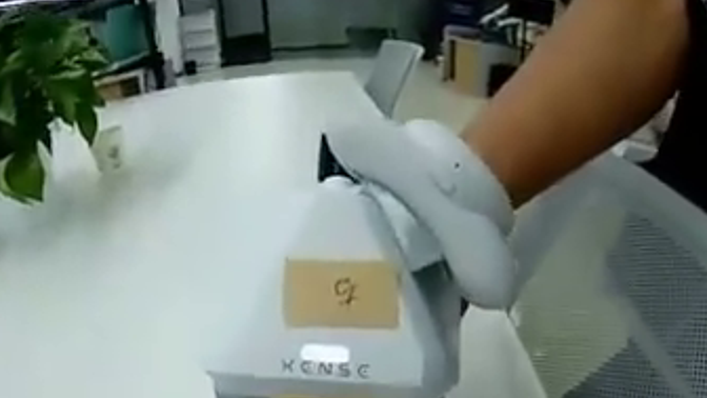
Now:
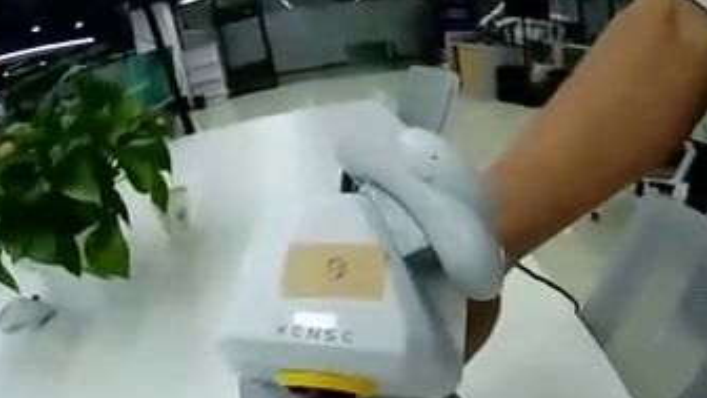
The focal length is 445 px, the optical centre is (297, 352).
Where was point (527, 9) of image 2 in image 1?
[531, 12]
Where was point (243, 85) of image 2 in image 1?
[237, 56]
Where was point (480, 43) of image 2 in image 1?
[478, 39]
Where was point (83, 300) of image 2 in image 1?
[9, 224]
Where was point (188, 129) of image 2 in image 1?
[159, 85]
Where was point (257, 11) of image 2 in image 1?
out of view
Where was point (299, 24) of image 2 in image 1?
[302, 1]
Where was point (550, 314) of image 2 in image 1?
hidden
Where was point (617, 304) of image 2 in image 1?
[530, 259]
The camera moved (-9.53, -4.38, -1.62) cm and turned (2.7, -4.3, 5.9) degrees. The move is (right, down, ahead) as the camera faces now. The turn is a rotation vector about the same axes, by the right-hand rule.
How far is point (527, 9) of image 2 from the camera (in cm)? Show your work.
Match in image 1: (531, 12)
Lens distortion: too large to triangulate
Depth by eye ≈ 326.9 cm
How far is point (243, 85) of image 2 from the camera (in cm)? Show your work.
Match in image 1: (237, 56)
Lens distortion: too large to triangulate
Depth by eye ≈ 564.0 cm
